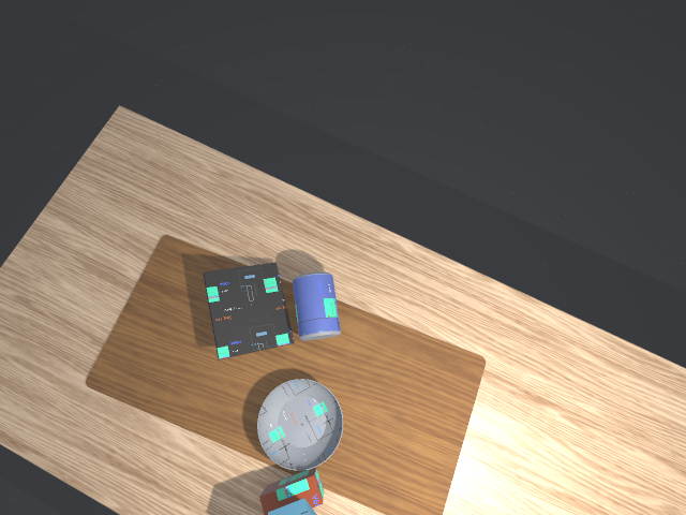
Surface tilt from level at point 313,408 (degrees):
0 deg
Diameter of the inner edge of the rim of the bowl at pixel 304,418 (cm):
14.0 cm
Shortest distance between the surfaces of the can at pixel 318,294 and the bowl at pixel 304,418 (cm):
6.5 cm
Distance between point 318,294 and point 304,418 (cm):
21.8 cm
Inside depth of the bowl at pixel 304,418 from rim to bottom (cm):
3.4 cm
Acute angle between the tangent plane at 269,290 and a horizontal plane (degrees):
21 deg
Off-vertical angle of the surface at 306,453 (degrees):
54 deg
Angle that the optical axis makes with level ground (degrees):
75 deg
